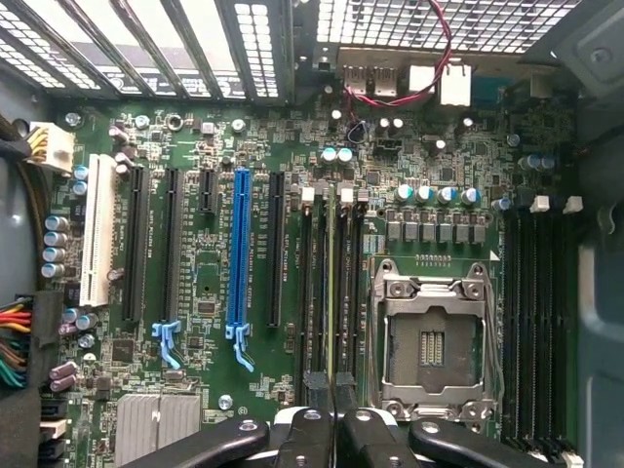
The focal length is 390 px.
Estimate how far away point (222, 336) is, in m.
0.23
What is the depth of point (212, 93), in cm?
22.3
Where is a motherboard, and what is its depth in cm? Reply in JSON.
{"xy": [214, 146], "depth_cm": 23.4}
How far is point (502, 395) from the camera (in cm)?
22.7
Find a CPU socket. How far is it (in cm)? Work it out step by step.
Position in the image: (429, 341)
Opposite edges: (384, 346), (486, 343)
Apparent span = √((486 − 384)² + (346 − 343)²) = 102 px
True span ≈ 6.2 cm
Depth = focal length × true span ÷ apparent span = 390 × 6.2 ÷ 102 = 23.7 cm
